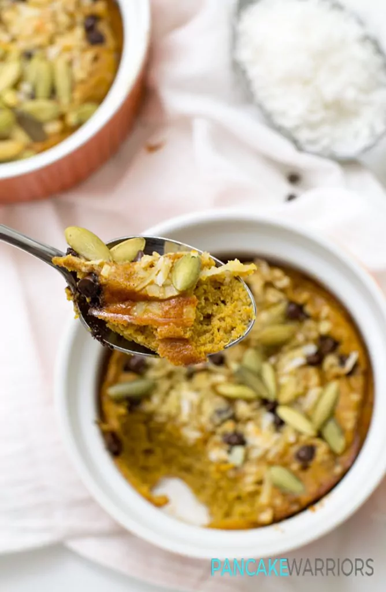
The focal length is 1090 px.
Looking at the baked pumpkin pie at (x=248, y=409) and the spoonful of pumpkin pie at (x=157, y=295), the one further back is the baked pumpkin pie.
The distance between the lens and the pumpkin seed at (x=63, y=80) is 0.377m.
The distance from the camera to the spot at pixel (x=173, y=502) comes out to 0.367m.
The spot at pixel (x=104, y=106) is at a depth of 0.368m.
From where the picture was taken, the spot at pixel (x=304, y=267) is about 0.361m away.
